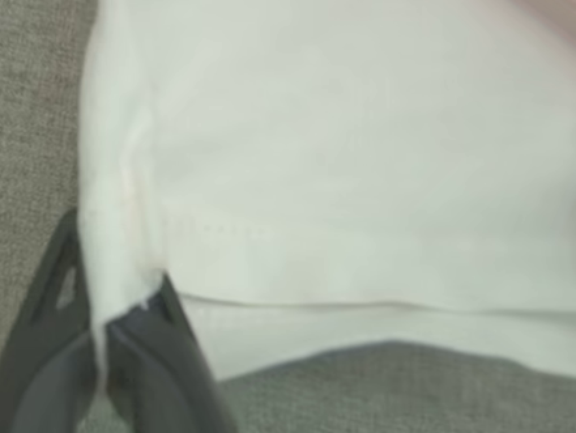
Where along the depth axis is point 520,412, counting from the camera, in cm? Roughly 18.1 centimetres
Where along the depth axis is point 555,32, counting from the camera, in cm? Roughly 17.2 centimetres
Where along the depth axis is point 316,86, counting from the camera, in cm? Roughly 15.6 centimetres
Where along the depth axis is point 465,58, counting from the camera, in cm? Roughly 16.8 centimetres
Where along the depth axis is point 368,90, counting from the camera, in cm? Roughly 16.0 centimetres
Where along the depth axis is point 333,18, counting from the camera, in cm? Roughly 16.0 centimetres
